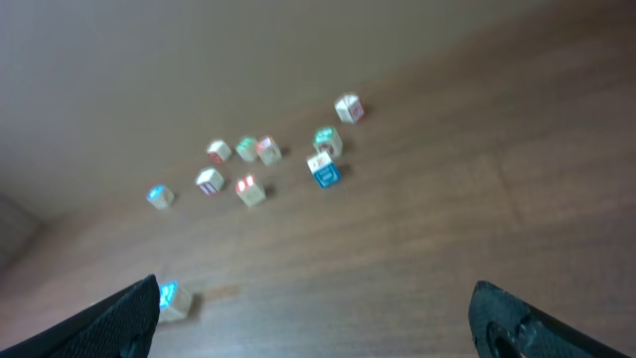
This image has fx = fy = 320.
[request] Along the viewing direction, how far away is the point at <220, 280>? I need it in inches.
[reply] About 15.1 inches from the camera.
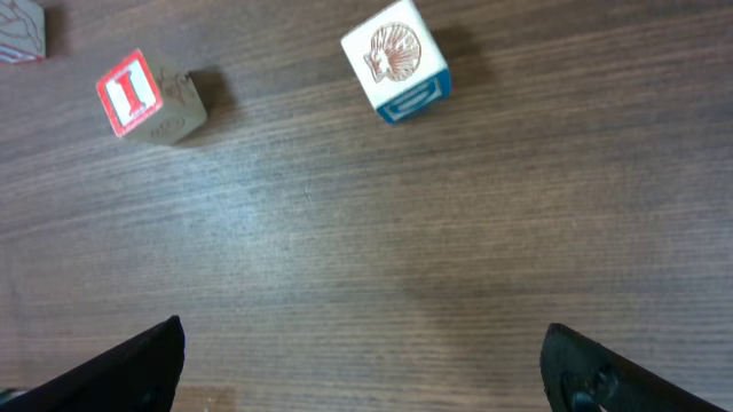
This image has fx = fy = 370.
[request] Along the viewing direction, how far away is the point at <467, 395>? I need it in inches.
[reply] About 6.1 inches from the camera.
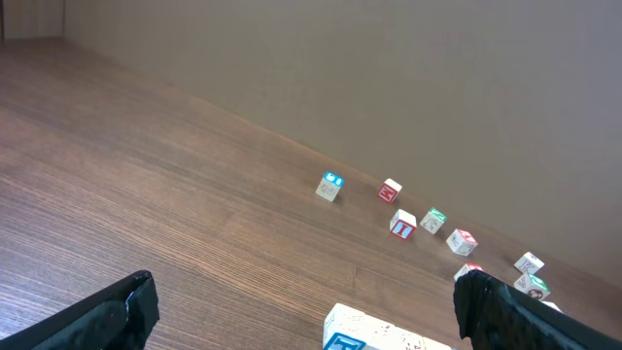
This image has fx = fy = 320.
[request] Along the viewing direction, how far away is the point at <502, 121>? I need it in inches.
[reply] About 22.0 inches from the camera.
